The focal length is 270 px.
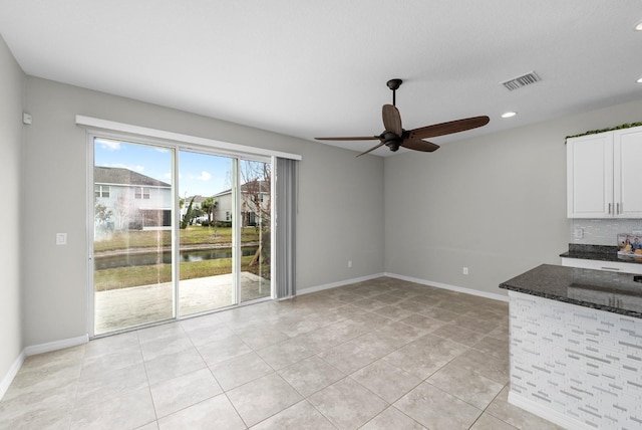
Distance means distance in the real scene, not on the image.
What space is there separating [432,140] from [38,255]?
5.50m

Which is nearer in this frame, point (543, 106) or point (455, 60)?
point (455, 60)

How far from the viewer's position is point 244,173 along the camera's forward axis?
4168 mm

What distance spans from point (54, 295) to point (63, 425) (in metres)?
1.51

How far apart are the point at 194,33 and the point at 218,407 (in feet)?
8.92

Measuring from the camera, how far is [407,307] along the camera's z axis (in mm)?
3977

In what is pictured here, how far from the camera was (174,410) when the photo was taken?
6.23 feet

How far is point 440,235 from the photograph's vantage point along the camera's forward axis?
16.8 ft

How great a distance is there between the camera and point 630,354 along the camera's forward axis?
5.03ft

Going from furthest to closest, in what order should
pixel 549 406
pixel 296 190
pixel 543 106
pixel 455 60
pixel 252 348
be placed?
pixel 296 190 → pixel 543 106 → pixel 252 348 → pixel 455 60 → pixel 549 406

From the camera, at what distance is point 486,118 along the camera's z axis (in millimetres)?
2197

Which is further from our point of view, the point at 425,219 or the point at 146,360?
the point at 425,219

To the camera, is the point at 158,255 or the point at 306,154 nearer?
the point at 158,255

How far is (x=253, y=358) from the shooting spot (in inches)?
102

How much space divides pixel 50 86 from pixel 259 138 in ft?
7.57

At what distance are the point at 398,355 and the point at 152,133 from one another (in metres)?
3.64

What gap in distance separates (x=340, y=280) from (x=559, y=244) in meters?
3.39

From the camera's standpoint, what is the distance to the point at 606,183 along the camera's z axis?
10.3 feet

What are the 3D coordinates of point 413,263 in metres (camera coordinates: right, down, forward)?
(1.88, 0.99, 5.53)

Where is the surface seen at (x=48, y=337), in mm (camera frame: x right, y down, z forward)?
(-2696, 1207, 2699)

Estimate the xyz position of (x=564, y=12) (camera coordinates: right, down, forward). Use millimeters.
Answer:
(1586, -1318, 1777)

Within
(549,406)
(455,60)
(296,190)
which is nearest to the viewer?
(549,406)

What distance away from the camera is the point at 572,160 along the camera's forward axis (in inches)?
133
